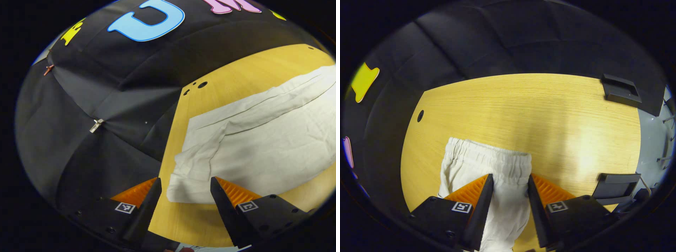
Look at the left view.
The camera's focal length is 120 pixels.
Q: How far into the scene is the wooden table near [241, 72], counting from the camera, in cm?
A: ~30.4 cm.
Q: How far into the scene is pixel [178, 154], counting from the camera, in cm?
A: ~25.2 cm.
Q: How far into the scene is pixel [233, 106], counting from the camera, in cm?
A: ~23.6 cm.
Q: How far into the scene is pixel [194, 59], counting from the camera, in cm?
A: ~43.7 cm.
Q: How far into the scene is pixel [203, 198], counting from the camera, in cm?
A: ~13.8 cm.
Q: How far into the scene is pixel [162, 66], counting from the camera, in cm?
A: ~48.0 cm.
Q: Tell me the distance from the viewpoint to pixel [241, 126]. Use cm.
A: ~18.0 cm.
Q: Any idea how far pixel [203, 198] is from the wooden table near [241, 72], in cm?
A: ~43.9 cm.
